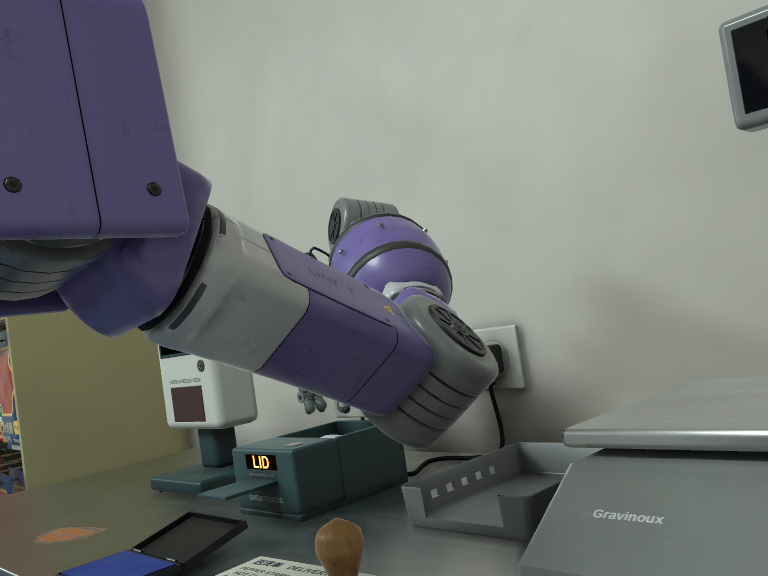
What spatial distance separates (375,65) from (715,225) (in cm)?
57.1

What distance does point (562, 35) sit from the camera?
873mm

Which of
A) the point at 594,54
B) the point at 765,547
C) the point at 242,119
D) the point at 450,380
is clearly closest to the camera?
the point at 765,547

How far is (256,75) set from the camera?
1.324m

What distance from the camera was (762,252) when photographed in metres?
0.729

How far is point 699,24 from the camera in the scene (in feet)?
2.487

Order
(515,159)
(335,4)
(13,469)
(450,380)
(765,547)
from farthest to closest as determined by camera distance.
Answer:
1. (13,469)
2. (335,4)
3. (515,159)
4. (450,380)
5. (765,547)

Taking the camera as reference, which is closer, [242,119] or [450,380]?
[450,380]

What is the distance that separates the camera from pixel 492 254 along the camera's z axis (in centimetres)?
97.0

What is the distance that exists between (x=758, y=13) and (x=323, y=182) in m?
0.731

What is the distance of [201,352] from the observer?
426mm

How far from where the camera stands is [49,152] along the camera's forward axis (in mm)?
305

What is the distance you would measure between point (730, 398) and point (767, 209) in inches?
11.17

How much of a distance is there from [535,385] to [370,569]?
419 millimetres

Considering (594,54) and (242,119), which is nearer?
(594,54)

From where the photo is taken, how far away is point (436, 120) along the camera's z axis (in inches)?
40.31

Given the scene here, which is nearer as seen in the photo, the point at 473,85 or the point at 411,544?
the point at 411,544

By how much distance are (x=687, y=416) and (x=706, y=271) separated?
33.6 centimetres

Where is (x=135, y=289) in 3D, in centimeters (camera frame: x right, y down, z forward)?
(-12.7, 0.1, 36.8)

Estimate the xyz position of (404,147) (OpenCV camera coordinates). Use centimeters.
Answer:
(3.1, -21.0, 107.2)

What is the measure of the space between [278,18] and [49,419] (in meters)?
0.873

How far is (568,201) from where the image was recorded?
34.74 inches

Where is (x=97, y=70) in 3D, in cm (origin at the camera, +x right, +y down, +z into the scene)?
(-13.2, -10.0, 33.0)
